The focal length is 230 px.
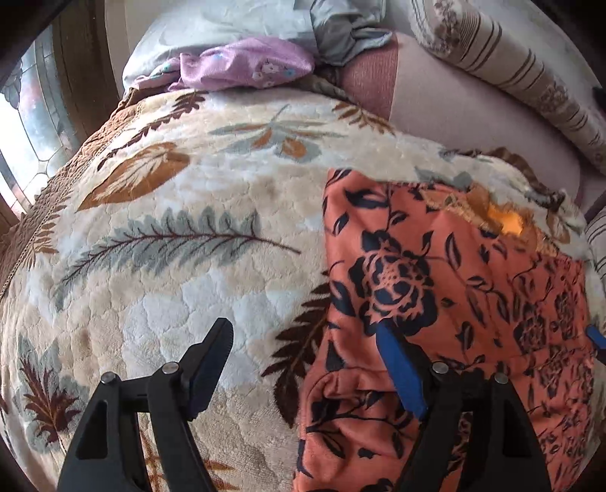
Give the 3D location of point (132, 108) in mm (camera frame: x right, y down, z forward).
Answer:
(-346, -312, 301)

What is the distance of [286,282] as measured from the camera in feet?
0.54

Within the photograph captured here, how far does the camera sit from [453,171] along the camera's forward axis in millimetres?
282

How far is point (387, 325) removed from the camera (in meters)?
0.10

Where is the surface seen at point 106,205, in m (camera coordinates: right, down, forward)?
(-0.225, -0.063, 0.193)

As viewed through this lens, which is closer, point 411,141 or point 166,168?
point 166,168

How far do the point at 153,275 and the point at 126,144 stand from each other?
0.29 metres

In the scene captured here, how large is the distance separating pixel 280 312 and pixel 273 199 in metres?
0.10

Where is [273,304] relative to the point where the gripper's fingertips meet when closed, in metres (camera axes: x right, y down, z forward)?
(-0.019, -0.005, 0.025)

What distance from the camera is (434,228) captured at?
0.584 ft

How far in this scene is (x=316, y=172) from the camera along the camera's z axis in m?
0.23

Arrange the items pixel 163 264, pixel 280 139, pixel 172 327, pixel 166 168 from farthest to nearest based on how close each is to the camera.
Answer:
pixel 280 139
pixel 166 168
pixel 163 264
pixel 172 327

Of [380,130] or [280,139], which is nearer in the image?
[280,139]

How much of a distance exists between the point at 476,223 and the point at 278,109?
31.4cm

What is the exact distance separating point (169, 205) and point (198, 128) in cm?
16.5

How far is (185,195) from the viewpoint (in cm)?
20.1

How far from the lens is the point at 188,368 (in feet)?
0.23

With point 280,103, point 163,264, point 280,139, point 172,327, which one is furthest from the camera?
point 280,103

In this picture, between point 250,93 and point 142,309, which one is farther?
point 250,93

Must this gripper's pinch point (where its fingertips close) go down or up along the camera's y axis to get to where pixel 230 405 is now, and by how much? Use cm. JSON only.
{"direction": "down", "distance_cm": 5.3}

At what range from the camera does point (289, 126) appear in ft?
0.93

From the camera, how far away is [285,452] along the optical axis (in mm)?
104

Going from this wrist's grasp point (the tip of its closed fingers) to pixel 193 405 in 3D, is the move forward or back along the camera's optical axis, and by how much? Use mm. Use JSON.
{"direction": "back", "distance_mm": 71}

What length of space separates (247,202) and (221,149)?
4.22 inches

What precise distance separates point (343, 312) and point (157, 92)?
0.53 m

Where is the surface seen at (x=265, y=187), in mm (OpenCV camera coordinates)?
(-35, -69, 212)

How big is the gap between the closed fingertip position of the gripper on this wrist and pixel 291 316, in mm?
23
